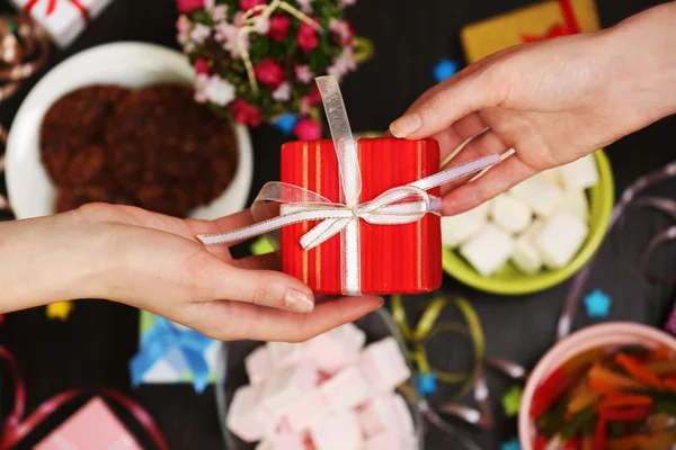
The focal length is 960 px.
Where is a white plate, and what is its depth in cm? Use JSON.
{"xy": [94, 72], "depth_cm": 66.1}
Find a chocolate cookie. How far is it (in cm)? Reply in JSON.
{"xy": [170, 143], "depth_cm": 67.0}
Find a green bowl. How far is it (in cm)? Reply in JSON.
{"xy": [543, 278], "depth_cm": 64.8}
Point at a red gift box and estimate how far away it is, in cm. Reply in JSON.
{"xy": [377, 242], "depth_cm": 52.3}
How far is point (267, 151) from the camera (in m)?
0.714
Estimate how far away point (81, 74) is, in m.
0.659
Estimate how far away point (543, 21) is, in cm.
71.4
